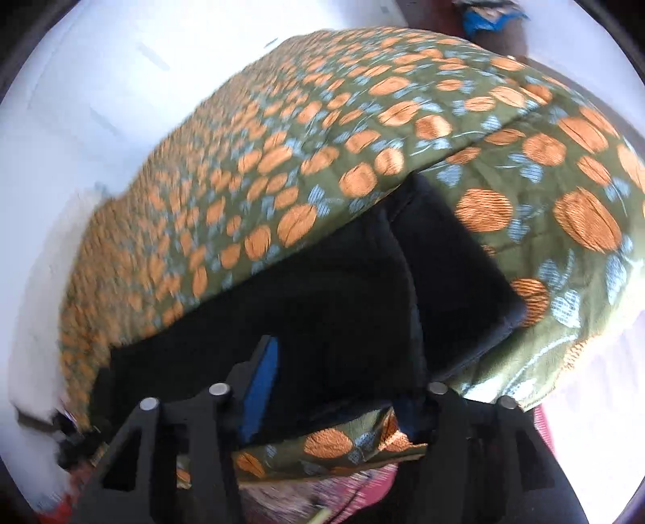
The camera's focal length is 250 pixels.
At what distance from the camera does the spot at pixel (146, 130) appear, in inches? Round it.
60 in
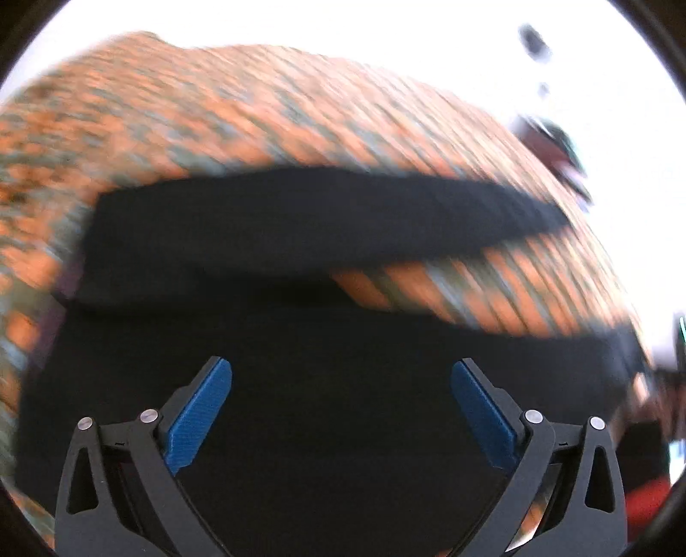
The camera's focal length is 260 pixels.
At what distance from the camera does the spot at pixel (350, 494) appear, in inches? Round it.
5 in
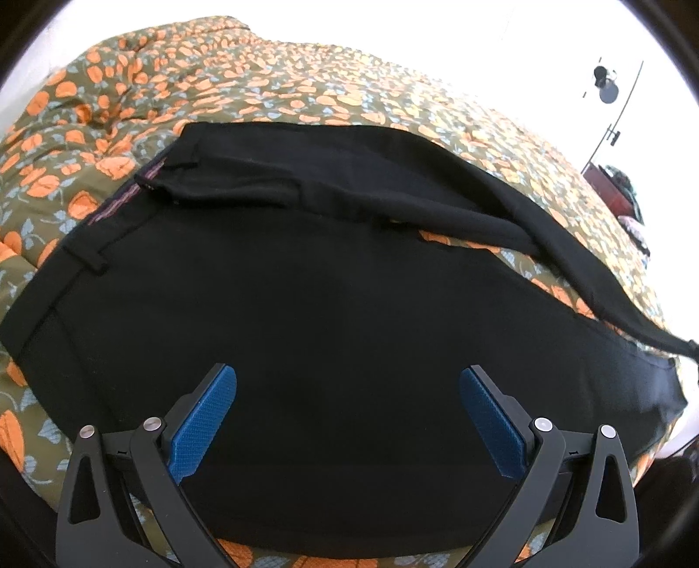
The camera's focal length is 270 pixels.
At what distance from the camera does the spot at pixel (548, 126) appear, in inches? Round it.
42 in
